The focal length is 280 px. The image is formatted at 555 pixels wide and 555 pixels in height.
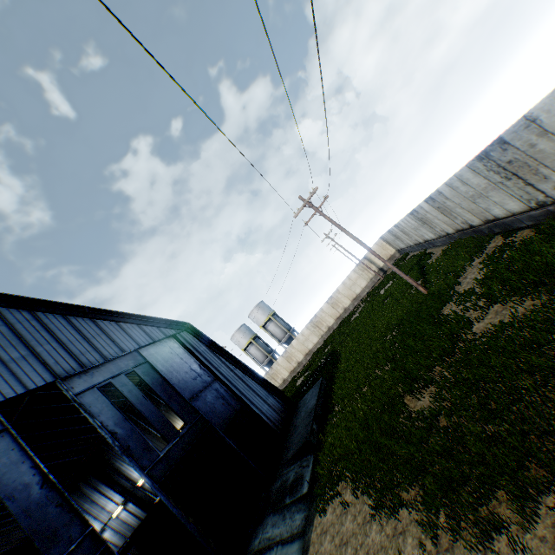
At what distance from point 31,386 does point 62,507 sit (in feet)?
16.3

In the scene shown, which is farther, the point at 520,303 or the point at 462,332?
the point at 462,332

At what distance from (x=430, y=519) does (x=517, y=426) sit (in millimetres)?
2740

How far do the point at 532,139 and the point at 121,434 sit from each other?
58.7ft

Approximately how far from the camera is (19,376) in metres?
11.3

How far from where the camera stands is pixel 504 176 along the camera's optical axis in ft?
32.6

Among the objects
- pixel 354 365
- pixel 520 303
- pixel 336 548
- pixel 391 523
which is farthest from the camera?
pixel 354 365

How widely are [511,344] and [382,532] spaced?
580cm

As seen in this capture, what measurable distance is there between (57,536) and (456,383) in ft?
41.8

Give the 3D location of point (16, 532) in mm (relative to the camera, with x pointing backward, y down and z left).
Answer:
(-25453, 23345, 23982)

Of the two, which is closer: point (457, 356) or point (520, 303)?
point (520, 303)

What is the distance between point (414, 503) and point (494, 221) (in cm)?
1258

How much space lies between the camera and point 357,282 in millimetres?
40125

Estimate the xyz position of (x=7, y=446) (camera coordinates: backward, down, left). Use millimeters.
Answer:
(-9188, 5584, 8943)

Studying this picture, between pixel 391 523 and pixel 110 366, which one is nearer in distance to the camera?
pixel 391 523

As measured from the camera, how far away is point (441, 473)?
6332 millimetres

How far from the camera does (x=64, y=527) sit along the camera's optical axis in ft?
27.8

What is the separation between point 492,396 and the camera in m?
6.39

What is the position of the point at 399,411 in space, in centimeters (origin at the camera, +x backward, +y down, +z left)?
(-959, 463, -421)

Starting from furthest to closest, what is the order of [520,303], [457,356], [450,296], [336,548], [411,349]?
[450,296], [411,349], [457,356], [520,303], [336,548]

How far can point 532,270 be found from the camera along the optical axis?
8.39m

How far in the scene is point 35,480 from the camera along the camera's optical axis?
8938mm

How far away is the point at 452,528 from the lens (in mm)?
5227
